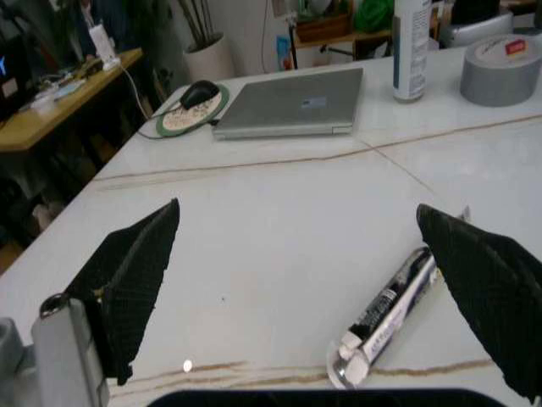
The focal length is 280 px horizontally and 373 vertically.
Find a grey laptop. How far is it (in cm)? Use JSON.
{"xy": [288, 102], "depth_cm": 59.5}
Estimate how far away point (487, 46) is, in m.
0.46
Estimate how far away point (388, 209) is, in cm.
37.0
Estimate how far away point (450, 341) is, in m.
0.26
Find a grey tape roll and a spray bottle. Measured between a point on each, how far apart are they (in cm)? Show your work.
Grey tape roll: at (500, 72), depth ≈ 41.8 cm
Spray bottle: at (413, 39), depth ≈ 44.8 cm
Offset across the image ≈ 12.8 cm
Depth offset = 44.8 - 41.8 = 3.0 cm
Straight-line distance = √(offset across the image² + depth offset²) = √(12.8² + 3.0²) = 13.1 cm
